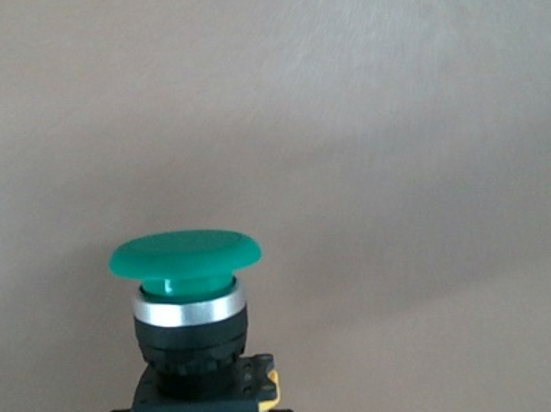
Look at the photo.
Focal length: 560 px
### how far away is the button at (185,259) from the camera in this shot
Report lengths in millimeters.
Around 140 millimeters

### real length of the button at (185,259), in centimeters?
Around 3.7 centimeters

